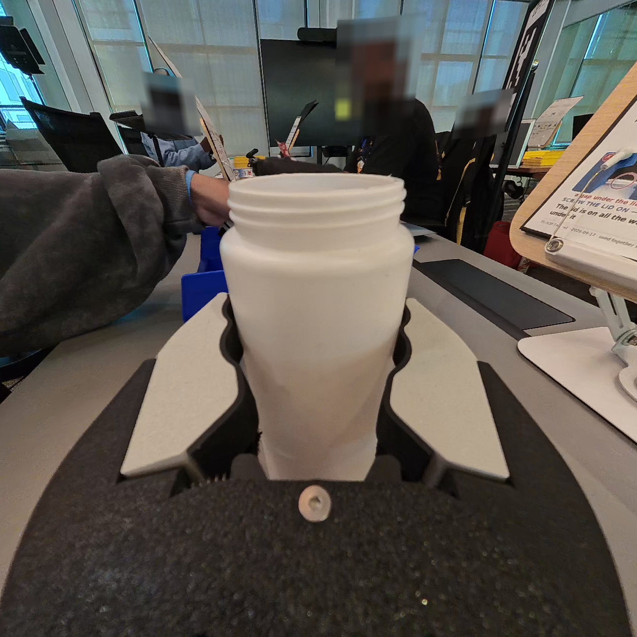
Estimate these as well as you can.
**Question:** Give an estimate of the distance between point (134, 28) and the bin at pixel (200, 293). No need to be exact.
**Answer:** 216 in

**Question:** the depth at the bin at pixel (200, 293)? No need to be exact.
**Answer:** 12 in

**Question:** Please report the distance between the lens and the grey tabletop at pixel (86, 372). No need to be exact.
**Answer:** 12 in

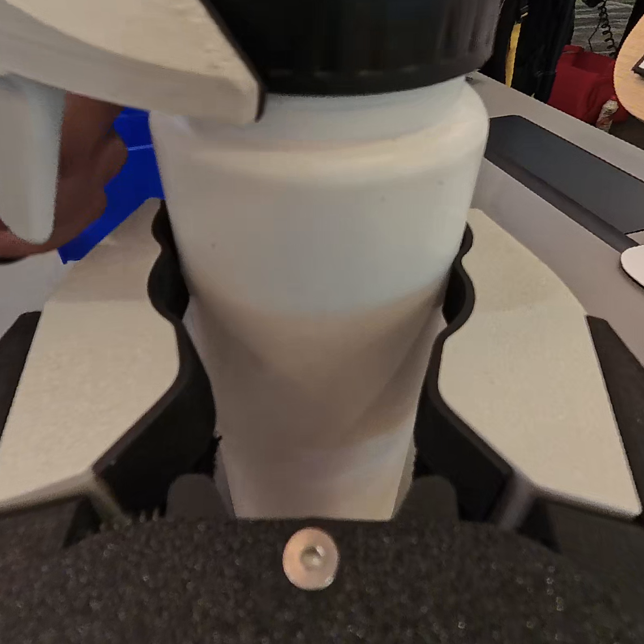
**Question:** Give an estimate of the distance between point (316, 404) and the black lid at pixel (338, 5). No need to be exact.
**Answer:** 3 in

**Question:** the depth at point (466, 594)? No need to be exact.
**Answer:** 2 in

**Question:** Please report the distance between the lens and the black lid at pixel (338, 5). No need to be exact.
**Answer:** 2 in

